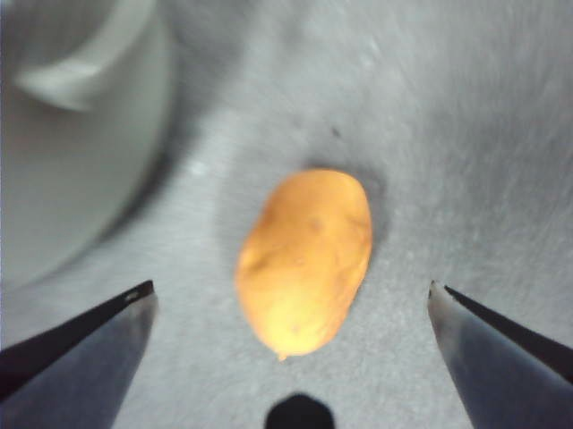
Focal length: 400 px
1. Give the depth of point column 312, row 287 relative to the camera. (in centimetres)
I'd estimate 18.1 centimetres.
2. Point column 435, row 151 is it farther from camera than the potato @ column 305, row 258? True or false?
true
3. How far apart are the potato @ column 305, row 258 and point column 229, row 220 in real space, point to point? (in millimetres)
Close to 79 millimetres.
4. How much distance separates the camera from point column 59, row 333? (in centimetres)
9.2 centimetres, roughly.
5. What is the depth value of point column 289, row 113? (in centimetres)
Depth: 25.0 centimetres.
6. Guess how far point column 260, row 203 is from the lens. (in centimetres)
Its depth is about 24.5 centimetres.
